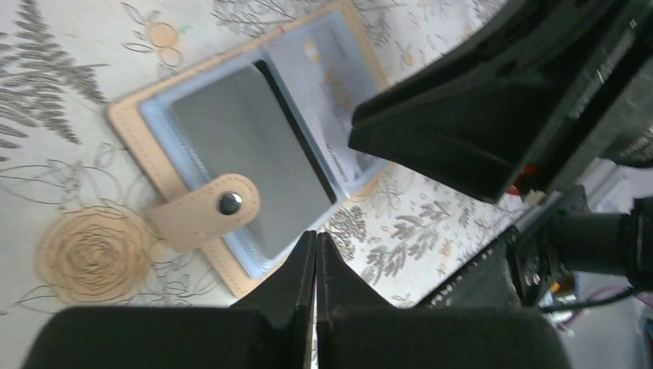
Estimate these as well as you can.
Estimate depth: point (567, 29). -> 0.13m
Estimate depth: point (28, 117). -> 0.13m
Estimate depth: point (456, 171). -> 0.19m
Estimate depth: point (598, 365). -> 0.48m
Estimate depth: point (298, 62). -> 0.20m
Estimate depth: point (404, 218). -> 0.26m
